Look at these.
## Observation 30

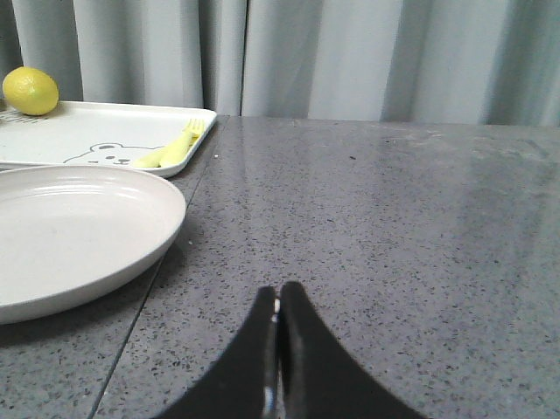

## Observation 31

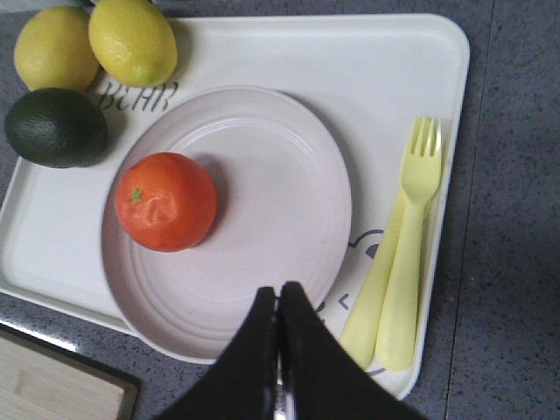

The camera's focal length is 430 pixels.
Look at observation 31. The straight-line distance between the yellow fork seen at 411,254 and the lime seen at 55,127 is 27.8 centimeters.
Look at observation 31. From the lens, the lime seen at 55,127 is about 33.6 centimeters away.
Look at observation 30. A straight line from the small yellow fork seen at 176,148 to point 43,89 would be 25.2 centimeters long.
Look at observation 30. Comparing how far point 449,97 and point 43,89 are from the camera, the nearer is point 43,89.
